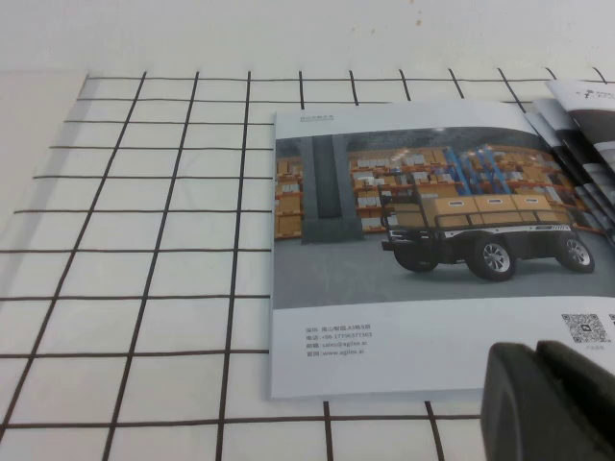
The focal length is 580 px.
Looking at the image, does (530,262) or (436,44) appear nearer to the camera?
(530,262)

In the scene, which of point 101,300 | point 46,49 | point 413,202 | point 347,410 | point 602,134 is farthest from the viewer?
point 46,49

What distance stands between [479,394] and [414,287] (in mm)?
70

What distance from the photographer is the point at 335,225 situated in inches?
14.60

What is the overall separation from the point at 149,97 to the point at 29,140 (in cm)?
11.0

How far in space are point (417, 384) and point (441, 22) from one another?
0.391 metres

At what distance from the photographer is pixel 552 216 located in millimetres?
371

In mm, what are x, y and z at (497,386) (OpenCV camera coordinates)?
(35, 27, 104)

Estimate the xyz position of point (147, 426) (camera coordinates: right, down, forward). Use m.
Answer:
(-0.071, 0.087, 0.268)

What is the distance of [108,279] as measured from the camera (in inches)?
13.40

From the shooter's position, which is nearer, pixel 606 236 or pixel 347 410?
pixel 347 410

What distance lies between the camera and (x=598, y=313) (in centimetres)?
30.6

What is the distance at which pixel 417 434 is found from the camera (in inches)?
10.44

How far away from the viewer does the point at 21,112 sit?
1.604 ft

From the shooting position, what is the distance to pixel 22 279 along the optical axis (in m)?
0.340

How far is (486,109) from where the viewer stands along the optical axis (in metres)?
0.487

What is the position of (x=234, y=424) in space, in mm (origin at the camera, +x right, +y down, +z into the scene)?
(-31, 86, 268)

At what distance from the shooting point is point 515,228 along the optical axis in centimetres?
35.9

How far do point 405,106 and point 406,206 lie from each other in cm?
14.8

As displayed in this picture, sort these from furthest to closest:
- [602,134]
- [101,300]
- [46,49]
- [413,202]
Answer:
[46,49], [602,134], [413,202], [101,300]

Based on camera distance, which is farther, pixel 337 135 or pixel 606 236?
pixel 337 135

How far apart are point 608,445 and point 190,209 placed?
341 millimetres

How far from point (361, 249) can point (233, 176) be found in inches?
4.96
